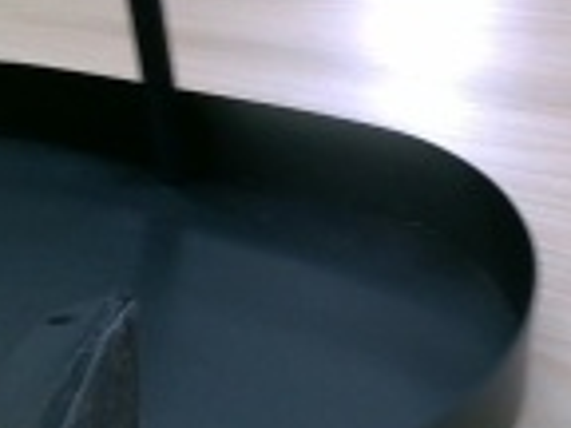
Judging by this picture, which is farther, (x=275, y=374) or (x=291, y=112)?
(x=291, y=112)

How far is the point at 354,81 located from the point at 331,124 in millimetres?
126

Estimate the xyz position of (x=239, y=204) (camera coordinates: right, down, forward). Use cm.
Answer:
(-1.5, -0.3, 29.2)

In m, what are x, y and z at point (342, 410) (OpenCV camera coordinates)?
(0.014, 0.047, 0.204)

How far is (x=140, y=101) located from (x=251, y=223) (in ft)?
0.216

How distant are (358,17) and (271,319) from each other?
0.884ft

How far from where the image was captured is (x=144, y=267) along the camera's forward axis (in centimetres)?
26.6

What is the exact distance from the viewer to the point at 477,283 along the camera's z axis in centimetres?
24.2

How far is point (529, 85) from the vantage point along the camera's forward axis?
37.5 centimetres

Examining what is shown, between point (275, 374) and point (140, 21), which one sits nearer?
point (275, 374)

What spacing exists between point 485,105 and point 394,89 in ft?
0.139

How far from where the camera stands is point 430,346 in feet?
0.725

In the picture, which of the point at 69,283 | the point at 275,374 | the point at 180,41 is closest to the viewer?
the point at 275,374

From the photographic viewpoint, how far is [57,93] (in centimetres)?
33.2

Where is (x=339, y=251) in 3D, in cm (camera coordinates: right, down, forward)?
(1.7, 1.2, 26.3)

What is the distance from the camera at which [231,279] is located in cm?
25.6

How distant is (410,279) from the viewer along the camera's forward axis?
24.7 cm

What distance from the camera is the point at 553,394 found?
0.673 ft

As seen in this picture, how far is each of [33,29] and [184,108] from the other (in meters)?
0.229

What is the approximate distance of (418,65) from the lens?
40.3 centimetres

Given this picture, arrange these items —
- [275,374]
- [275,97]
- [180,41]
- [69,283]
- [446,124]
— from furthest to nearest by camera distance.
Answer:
[180,41], [275,97], [446,124], [69,283], [275,374]

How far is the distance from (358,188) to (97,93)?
10.9 cm
